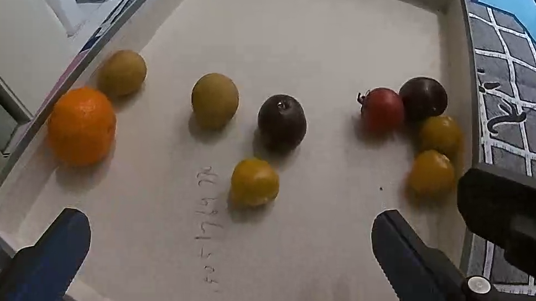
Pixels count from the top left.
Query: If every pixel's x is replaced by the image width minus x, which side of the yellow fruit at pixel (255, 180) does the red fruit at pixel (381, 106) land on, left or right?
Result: Left
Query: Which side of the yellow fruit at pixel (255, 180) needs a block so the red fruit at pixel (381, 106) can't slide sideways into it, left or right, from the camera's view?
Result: Right
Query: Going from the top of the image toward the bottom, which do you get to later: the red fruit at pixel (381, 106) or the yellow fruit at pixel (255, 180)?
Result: The yellow fruit
